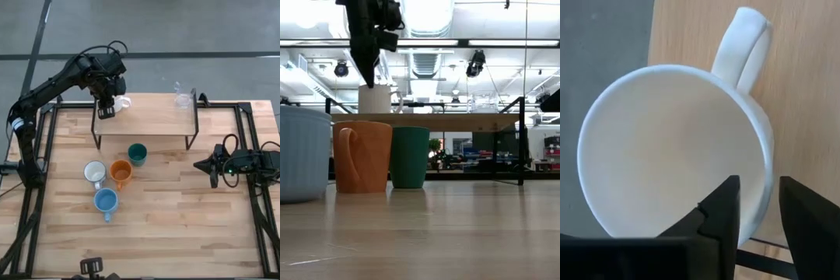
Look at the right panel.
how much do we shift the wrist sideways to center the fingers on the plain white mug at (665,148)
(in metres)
left: 0.053 m
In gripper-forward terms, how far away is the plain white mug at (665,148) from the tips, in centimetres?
4.2 cm
